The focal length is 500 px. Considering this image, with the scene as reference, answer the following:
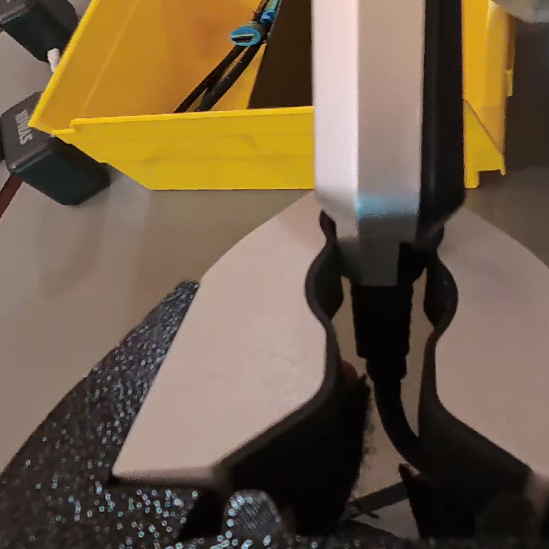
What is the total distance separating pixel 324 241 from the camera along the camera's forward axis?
0.346 ft

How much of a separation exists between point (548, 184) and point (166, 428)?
0.293 meters

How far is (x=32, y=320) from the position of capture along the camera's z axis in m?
0.433

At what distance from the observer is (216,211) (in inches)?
15.62

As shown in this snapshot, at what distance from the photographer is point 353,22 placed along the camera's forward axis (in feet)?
0.224

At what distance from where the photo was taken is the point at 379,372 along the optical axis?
0.117 metres

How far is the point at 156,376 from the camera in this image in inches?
3.25

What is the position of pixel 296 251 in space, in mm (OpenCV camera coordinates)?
(5, -6, 104)

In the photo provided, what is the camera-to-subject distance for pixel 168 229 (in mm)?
410

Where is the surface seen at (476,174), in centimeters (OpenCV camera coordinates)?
(13.1, -6.6, 30.0)

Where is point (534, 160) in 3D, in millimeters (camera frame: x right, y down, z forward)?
(171, -76, 297)

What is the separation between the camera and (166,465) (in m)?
0.070

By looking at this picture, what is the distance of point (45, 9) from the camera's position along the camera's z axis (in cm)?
53.2
